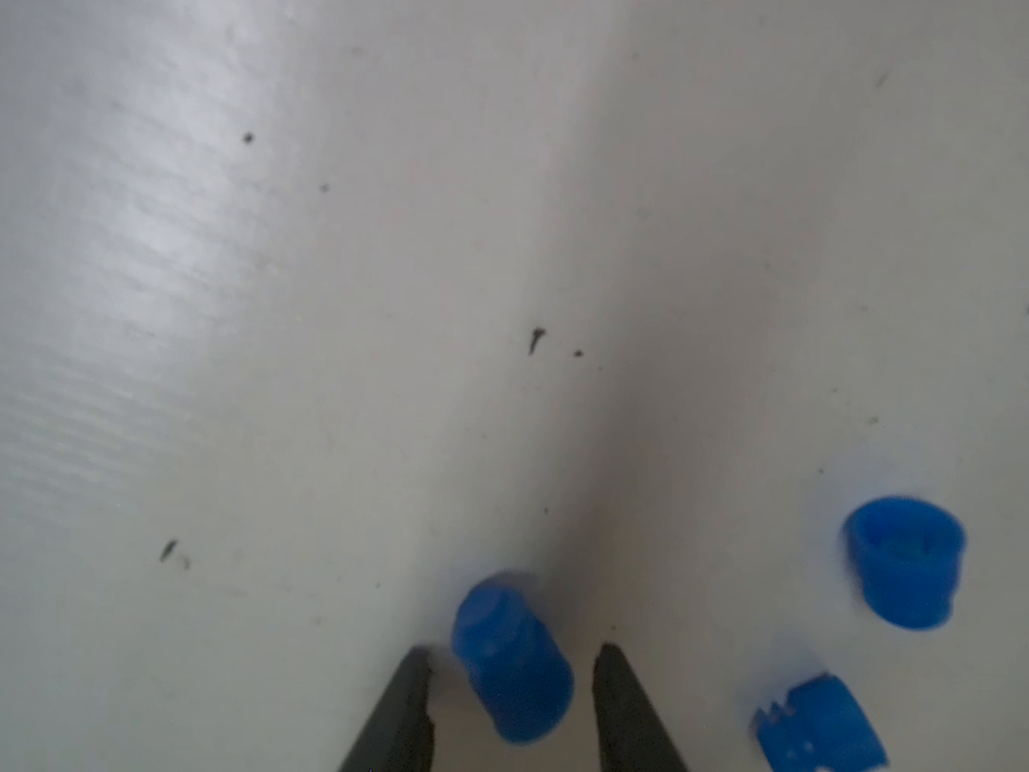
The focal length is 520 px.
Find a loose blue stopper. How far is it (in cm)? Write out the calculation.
Location: (514, 660)
Edge pixels: (470, 683), (552, 636)
Apparent size = √((552 − 470)² + (683 − 636)²) = 95 px
True size ≈ 1.6 cm
Distance from the camera = focal length × true size / apparent size = 520 × 1.6 / 95 = 8.8 cm
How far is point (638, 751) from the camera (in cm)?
7.1
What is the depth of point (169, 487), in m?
0.081
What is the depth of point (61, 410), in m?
0.075
